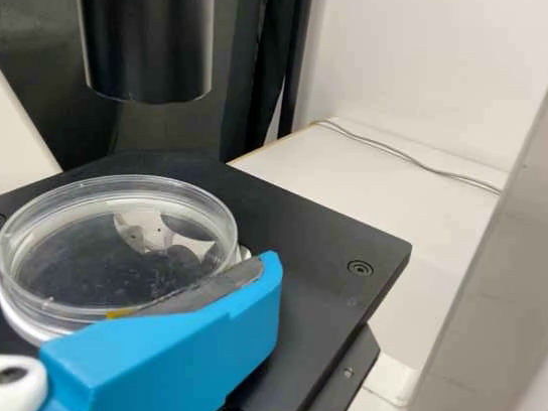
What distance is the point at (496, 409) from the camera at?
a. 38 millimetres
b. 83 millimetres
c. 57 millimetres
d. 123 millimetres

d

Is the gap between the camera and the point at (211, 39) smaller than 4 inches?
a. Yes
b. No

b

